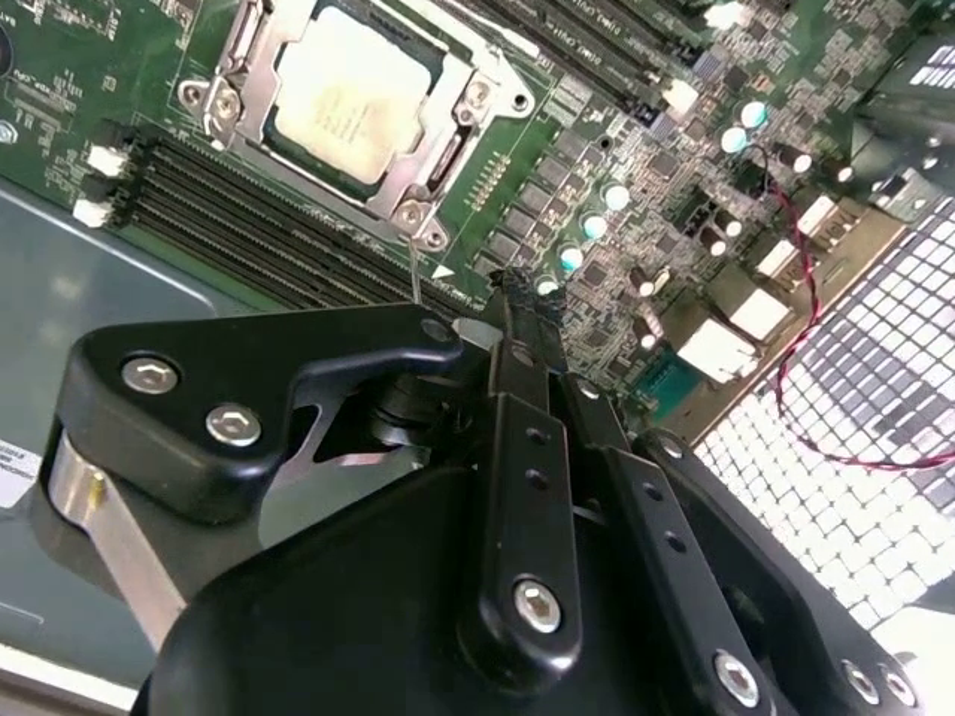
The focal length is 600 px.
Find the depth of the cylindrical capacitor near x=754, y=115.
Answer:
18.7 cm
